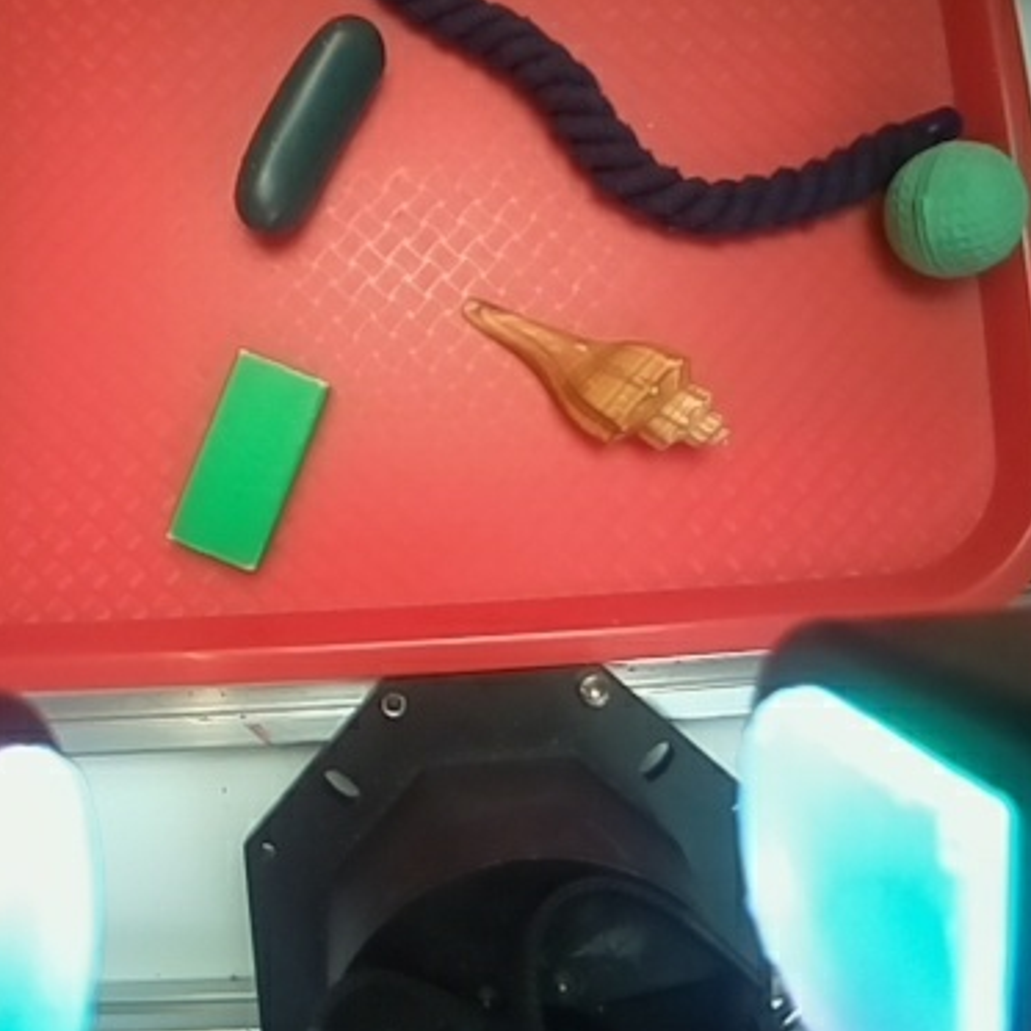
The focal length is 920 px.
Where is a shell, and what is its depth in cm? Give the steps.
Pixel: (620, 391)
Edges: (581, 429), (603, 344)
Span in pixels = sqrt((603 - 581)**2 + (429 - 344)**2) = 88 px
Real span ~ 2.6 cm
Depth = focal length * real span / span in pixels = 920 * 2.6 / 88 = 27.2 cm
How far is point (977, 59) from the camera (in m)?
0.28
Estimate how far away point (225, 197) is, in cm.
28.7
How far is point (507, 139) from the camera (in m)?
0.29
